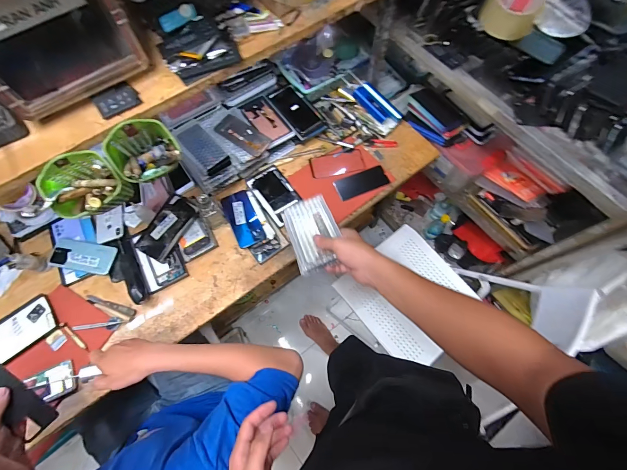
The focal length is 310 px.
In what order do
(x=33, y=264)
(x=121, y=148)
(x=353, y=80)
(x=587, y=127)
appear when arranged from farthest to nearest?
(x=353, y=80), (x=33, y=264), (x=587, y=127), (x=121, y=148)

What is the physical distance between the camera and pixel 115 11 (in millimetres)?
421

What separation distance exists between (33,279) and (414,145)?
1.089 m

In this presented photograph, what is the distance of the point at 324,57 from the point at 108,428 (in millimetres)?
1178

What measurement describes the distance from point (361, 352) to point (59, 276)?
2.595 feet

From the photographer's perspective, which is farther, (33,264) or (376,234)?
(376,234)

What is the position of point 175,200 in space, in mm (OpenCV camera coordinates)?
(-379, -94, 844)

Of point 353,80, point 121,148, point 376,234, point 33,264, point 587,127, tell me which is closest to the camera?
point 121,148

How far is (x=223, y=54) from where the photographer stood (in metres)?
0.517

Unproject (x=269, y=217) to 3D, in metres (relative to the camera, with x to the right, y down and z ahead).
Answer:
(-0.120, -0.048, 0.835)

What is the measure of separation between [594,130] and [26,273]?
4.438 ft

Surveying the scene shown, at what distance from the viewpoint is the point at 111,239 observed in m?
0.809

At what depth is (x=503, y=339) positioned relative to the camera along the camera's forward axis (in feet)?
1.205

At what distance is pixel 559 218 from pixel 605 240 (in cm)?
30.0

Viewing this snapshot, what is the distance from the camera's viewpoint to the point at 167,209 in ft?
2.616

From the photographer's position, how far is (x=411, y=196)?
1.433 metres

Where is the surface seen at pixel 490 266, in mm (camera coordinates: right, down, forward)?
(680, 121, 1186)

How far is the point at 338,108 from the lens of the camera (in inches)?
37.42

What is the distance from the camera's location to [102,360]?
57.7 centimetres

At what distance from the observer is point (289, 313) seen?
143.7cm

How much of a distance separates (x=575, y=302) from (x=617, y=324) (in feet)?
0.634

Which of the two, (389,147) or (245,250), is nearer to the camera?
(245,250)

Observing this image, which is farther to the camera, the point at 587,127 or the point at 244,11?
the point at 587,127
